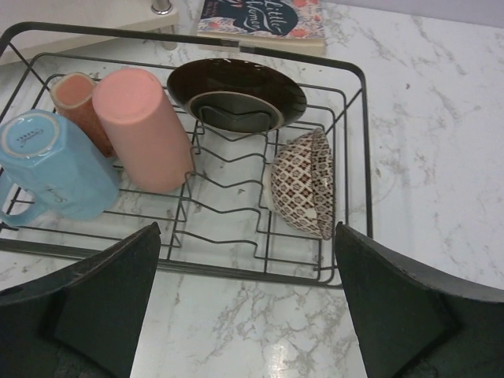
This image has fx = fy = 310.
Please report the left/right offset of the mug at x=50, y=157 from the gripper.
0.168 metres left
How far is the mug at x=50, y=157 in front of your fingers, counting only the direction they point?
0.109 metres
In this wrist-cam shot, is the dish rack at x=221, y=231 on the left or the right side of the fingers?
left
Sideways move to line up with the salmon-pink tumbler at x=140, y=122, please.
0.091 metres left
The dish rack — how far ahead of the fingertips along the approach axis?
0.124 metres
